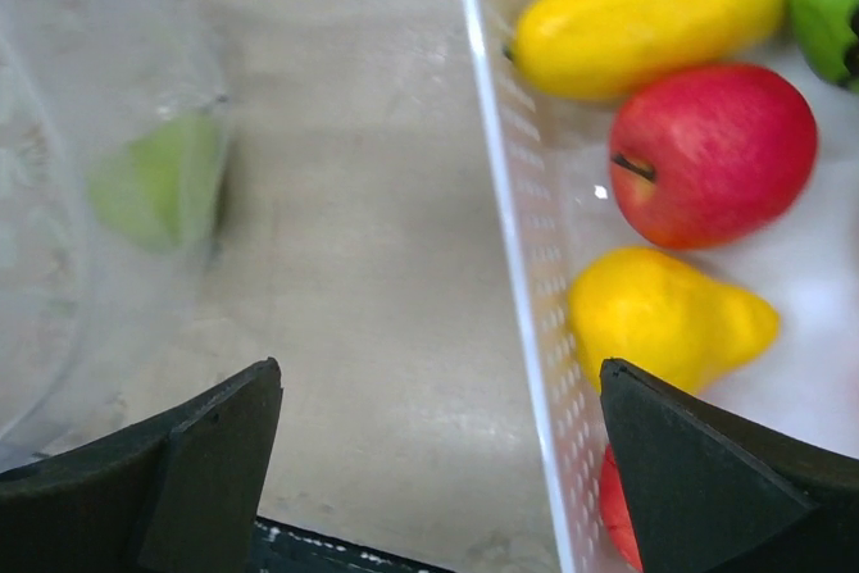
[request] How much does the wrist need to advance for the fingertips to be even with the red fruit @ (714, 131)? Answer in a sentence.
[reply] The axial distance from the jaws to the red fruit @ (714, 131) is 3.5 inches.
[request] Horizontal alignment with the red fruit @ (714, 131) requires moving which way, left or right? Answer in a sentence.
[reply] Aligning the TCP with the red fruit @ (714, 131) requires a shift to the right.
[request] Measure how far the yellow fruit @ (658, 317) is from the gripper's fingertips. Answer in a sentence.
[reply] The yellow fruit @ (658, 317) sits 4.2 inches from the gripper's fingertips.
